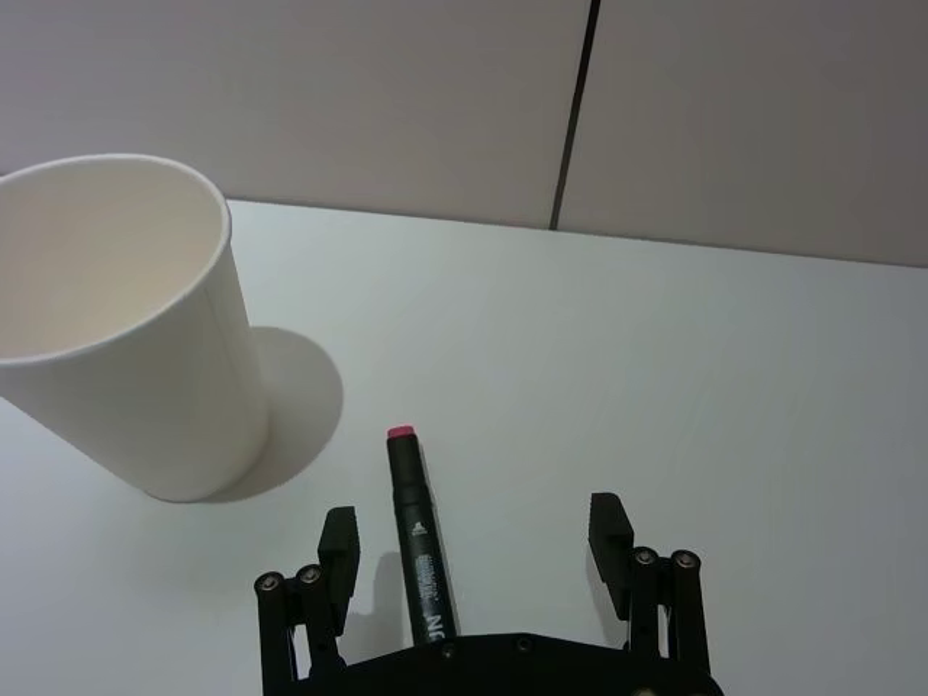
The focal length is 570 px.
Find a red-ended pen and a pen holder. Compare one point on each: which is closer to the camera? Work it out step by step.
Red-ended pen: pixel (421, 543), depth ≈ 21.9 cm
Pen holder: pixel (123, 334), depth ≈ 15.1 cm
Compare the depths: 15.1 < 21.9
Closer: pen holder
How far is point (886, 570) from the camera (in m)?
0.237
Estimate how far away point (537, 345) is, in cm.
30.5
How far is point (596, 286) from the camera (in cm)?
33.1
